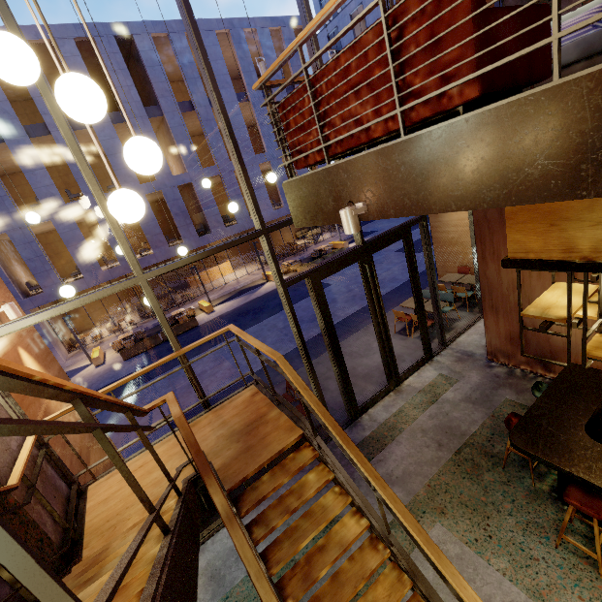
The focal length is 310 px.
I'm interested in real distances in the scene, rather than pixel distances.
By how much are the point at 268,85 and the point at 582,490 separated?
6.13 metres

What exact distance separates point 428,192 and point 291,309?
11.7 ft

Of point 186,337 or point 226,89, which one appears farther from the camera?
point 226,89

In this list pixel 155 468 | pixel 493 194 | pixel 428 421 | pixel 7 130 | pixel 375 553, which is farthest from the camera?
pixel 7 130

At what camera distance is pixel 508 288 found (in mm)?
6324

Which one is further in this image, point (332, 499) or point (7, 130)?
point (7, 130)

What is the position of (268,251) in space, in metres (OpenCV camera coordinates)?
(-0.55, -0.83, 5.28)

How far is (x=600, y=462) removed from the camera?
11.7 ft

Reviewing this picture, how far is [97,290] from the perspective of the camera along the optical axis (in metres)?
4.10

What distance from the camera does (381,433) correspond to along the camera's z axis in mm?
6422

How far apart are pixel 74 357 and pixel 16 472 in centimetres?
1915

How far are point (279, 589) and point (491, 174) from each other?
408cm

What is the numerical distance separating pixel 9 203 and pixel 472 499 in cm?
2229

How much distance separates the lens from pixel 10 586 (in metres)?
2.53

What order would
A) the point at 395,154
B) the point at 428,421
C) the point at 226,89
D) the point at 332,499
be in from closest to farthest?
the point at 395,154, the point at 332,499, the point at 428,421, the point at 226,89

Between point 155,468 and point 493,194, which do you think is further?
point 155,468

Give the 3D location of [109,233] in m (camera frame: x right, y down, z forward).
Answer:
(-11.25, -3.97, 18.37)

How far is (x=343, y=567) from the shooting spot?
3180 mm

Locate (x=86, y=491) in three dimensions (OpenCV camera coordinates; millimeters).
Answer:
(-2883, 2564, 4192)

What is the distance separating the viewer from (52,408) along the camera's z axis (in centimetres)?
503

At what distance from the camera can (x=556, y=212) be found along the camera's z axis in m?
2.93

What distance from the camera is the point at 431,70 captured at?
85.2 inches

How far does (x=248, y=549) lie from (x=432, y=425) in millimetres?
4936
